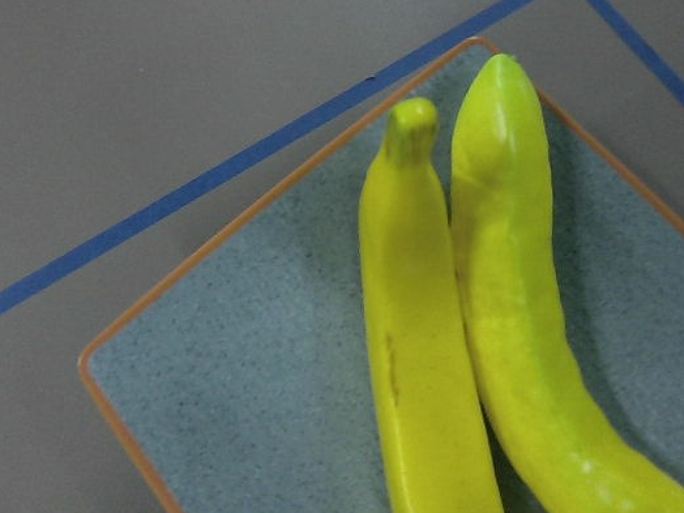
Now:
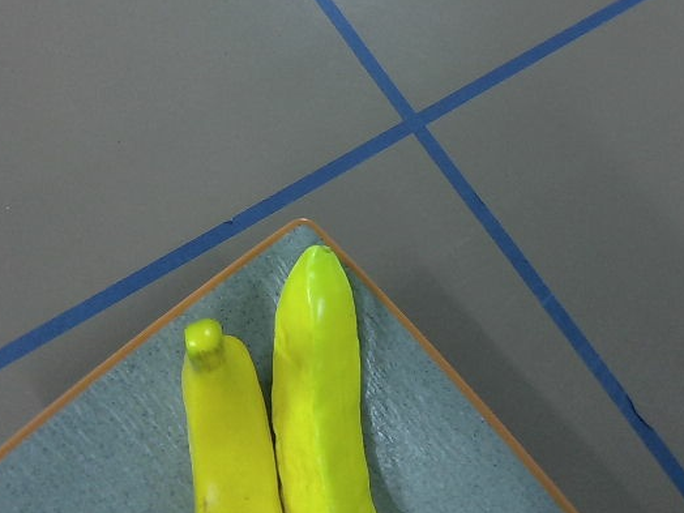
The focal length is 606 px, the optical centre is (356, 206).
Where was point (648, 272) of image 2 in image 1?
out of view
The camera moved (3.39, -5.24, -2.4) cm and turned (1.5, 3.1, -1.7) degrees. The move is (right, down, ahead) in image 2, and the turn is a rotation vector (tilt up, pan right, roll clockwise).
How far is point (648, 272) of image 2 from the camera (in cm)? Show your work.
Match in image 1: out of view, so can't triangulate
Estimated depth: about 38.1 cm
